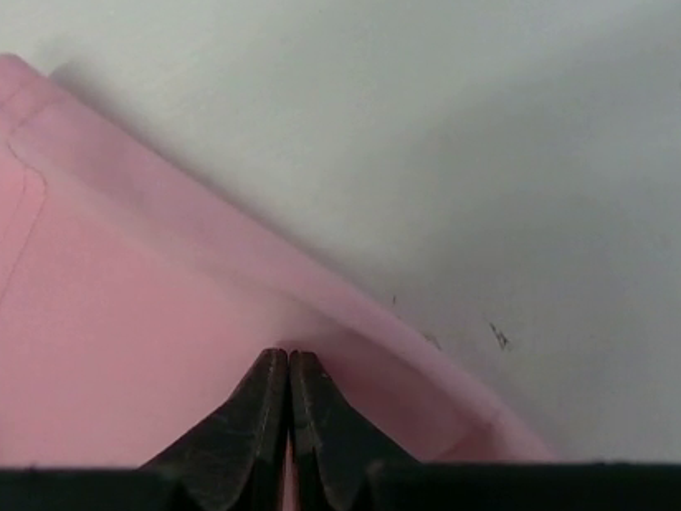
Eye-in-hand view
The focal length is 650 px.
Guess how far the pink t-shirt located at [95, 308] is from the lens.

14.3 centimeters.

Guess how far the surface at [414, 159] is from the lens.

15.0 centimeters.

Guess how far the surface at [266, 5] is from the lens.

15.4 centimeters.

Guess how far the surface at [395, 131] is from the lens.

15.0 centimeters.

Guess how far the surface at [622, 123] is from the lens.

14.7 centimeters.

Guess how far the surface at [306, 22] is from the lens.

15.3 centimeters.

